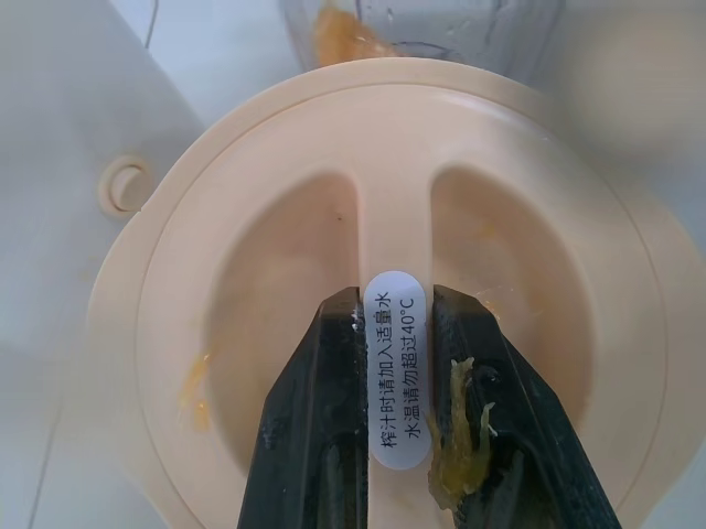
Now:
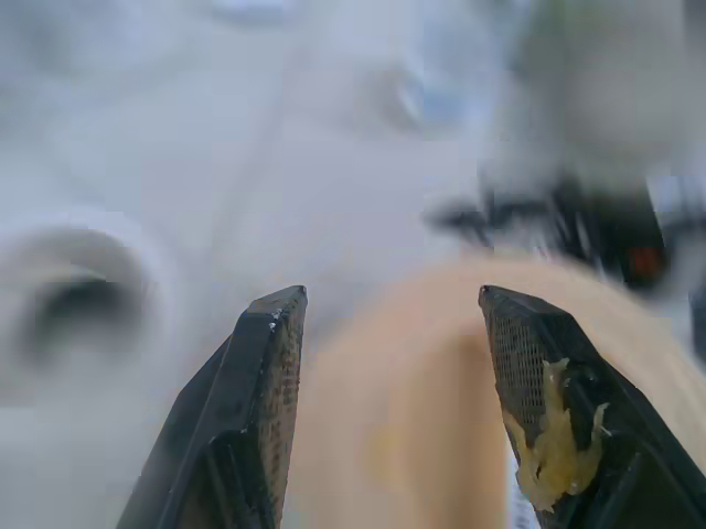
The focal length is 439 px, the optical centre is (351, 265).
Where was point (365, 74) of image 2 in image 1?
out of view
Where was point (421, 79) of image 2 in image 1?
out of view
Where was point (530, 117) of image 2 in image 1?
out of view
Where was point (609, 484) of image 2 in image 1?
on the gripper
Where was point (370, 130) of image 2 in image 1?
out of view
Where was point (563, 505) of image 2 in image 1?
on the gripper
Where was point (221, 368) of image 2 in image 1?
on the gripper
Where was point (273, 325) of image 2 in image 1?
on the gripper
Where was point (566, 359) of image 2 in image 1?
on the gripper
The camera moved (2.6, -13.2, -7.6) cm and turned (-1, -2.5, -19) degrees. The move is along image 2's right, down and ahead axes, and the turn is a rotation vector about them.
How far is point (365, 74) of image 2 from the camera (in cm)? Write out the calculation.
In image 1: out of view, so can't triangulate
Depth ≈ 42.2 cm
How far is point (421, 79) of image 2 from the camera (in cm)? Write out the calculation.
In image 1: out of view, so can't triangulate
Depth ≈ 42.1 cm
